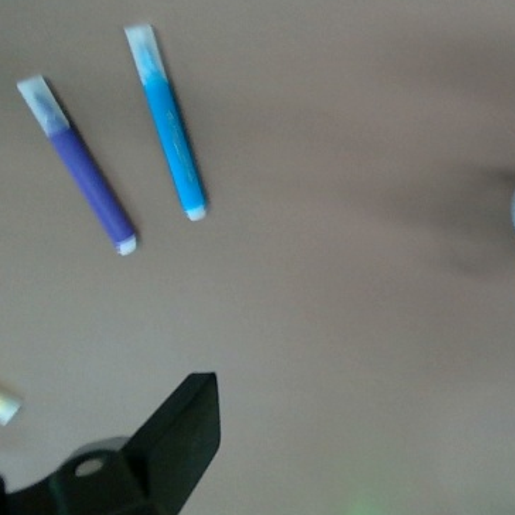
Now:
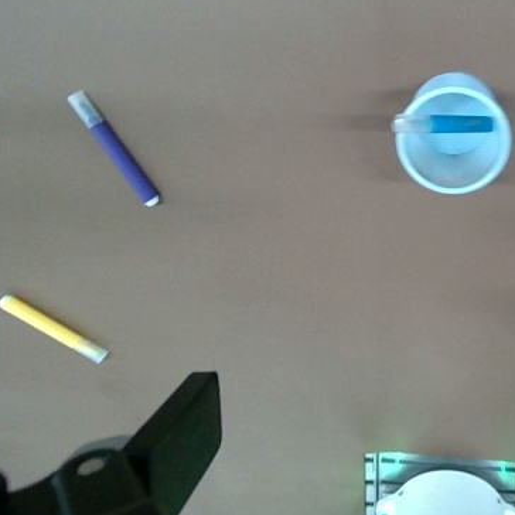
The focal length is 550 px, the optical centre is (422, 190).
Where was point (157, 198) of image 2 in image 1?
[134, 241]
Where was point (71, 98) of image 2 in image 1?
[25, 85]
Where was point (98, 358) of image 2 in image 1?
[5, 416]
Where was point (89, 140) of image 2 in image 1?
[43, 147]
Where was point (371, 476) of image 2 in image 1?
out of view
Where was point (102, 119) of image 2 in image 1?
[70, 123]
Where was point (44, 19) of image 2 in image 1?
out of view
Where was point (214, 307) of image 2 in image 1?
hidden
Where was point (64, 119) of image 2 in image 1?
[6, 110]
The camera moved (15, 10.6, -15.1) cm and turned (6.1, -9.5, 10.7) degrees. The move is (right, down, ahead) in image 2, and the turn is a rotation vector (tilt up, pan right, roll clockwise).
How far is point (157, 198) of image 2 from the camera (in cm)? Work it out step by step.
Match in image 1: (134, 241)
Lens distortion: small
Without the rotation = (134, 241) rotated by (-6.1, 9.5, -10.7) degrees = (256, 337)
Parallax in y = 337 - 198 = 139 px
Pixels from centre = 337 - 190 = 147 px
Depth = (focal length * move down - pixels from centre * move ahead) / parallax = (550 * 10.6 - 147 * (-15.1)) / 139 = (5830 - (-2219.7)) / 139 = 8049.7 / 139 = 57.9 cm
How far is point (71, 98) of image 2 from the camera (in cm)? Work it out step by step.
Match in image 1: (25, 85)
Lens distortion: too large to triangulate
Depth ~ 54.2 cm
